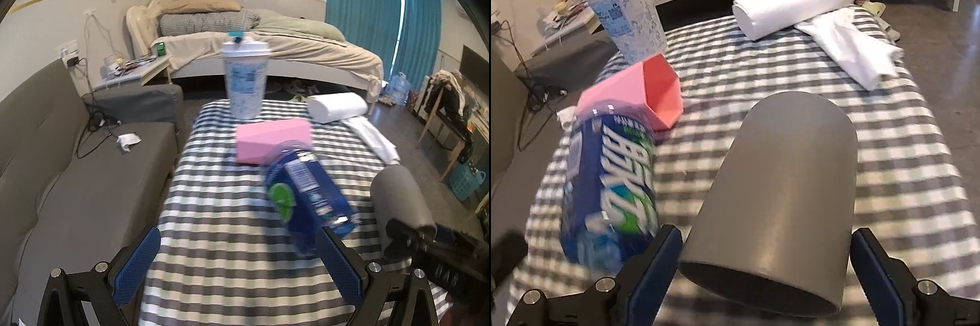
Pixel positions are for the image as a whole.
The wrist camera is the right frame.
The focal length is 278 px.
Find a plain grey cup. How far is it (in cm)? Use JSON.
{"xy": [780, 195], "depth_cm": 10.2}
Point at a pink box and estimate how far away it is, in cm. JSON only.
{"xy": [632, 98], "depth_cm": 19.5}
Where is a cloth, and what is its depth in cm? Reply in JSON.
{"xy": [799, 4], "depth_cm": 28.6}
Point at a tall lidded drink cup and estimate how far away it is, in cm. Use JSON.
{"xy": [622, 12], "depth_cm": 26.2}
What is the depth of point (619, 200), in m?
0.135
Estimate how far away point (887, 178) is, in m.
0.174
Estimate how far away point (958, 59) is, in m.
0.971
